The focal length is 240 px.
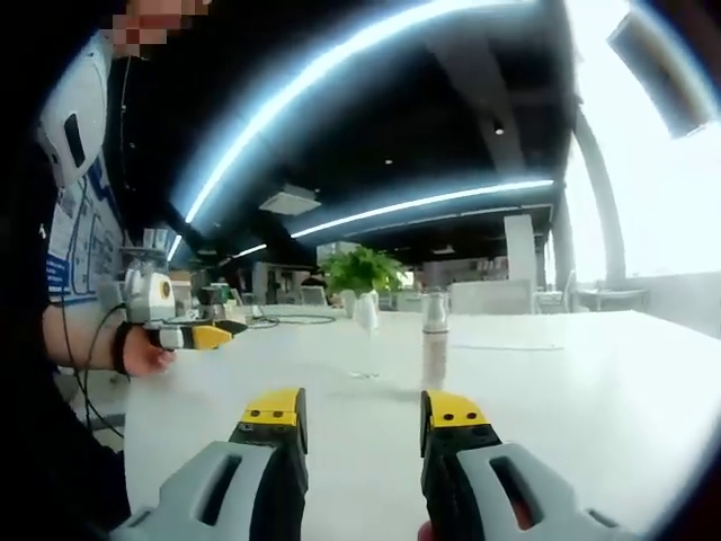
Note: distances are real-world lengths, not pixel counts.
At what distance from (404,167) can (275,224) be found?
301.7 centimetres

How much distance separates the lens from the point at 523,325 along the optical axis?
0.68 metres

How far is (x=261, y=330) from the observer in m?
0.71

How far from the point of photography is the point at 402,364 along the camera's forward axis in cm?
39.0

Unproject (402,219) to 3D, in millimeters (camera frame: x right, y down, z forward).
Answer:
(665, -1216, 4823)

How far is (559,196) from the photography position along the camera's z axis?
3182 mm

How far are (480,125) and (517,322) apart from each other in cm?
257.4

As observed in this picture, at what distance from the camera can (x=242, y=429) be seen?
66 mm

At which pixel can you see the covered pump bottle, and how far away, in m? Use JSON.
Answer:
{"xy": [434, 340], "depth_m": 0.250}

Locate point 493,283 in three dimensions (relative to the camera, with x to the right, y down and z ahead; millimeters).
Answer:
(642, 28, 1132)

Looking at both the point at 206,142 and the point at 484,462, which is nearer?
the point at 484,462

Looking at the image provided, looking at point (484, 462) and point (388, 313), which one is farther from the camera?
point (388, 313)

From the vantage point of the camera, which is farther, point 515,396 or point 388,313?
point 388,313

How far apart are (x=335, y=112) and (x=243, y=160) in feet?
5.14

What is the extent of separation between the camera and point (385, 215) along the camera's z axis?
4693 millimetres

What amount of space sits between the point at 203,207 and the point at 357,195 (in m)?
3.09

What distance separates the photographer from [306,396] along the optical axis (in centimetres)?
25.7

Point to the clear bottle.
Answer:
[365,334]

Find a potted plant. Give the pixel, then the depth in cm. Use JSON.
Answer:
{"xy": [361, 271], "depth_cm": 96.8}

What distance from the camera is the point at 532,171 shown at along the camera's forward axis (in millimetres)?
2841
